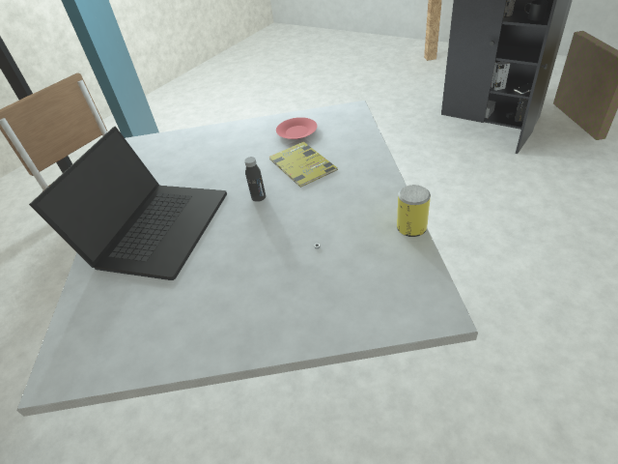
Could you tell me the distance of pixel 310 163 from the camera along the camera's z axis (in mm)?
1336

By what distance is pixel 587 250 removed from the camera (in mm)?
2022

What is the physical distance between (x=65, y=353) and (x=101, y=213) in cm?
37.2

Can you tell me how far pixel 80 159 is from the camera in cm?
110.6

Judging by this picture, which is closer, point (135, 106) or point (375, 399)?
point (375, 399)

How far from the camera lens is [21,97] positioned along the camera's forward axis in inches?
86.53

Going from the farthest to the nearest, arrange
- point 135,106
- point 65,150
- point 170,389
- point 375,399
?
point 135,106
point 65,150
point 375,399
point 170,389

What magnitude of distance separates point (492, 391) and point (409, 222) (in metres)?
0.920

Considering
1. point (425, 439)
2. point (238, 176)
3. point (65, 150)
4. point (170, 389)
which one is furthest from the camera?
point (65, 150)

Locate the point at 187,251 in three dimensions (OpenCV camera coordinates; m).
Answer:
(-0.306, 0.050, 1.103)

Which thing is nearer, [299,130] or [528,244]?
[299,130]

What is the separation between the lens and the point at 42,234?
2.540 m

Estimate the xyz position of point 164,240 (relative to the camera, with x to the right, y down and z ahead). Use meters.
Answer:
(-0.378, 0.021, 1.145)

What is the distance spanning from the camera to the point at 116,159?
1204mm

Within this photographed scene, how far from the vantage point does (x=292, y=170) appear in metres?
1.320

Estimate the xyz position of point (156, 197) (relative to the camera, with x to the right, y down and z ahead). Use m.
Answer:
(-0.447, -0.101, 1.286)

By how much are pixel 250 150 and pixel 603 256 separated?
1669mm

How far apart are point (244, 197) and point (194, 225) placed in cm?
17.1

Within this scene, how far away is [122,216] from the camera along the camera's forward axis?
3.924 ft

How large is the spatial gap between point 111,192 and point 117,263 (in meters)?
0.205

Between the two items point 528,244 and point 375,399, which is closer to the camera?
point 375,399

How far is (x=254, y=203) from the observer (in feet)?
4.061

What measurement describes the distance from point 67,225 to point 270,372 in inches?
24.08
